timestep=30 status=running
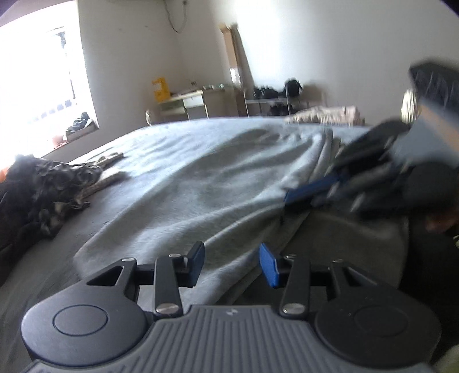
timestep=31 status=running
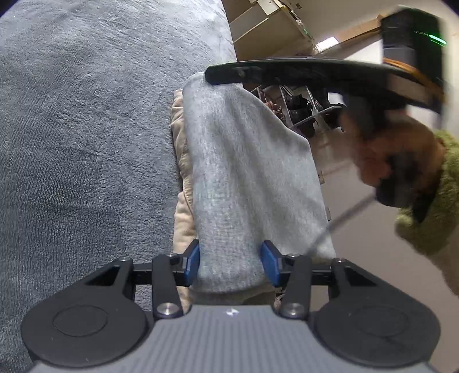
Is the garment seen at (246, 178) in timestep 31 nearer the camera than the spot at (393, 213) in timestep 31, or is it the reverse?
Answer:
The garment seen at (246, 178) in timestep 31.
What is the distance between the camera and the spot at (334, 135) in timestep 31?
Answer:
1.135 meters.
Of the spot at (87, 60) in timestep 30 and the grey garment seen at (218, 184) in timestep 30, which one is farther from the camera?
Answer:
The spot at (87, 60) in timestep 30.
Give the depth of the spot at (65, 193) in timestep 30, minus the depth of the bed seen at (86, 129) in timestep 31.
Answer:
0.286 meters.
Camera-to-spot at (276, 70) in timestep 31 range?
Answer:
0.119 meters.
